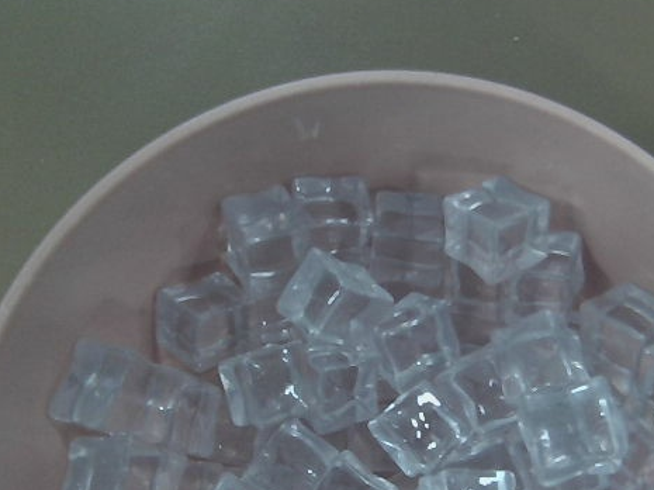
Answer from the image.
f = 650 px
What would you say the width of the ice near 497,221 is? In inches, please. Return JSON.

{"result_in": 1.1}

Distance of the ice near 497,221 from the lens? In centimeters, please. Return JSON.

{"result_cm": 17.9}

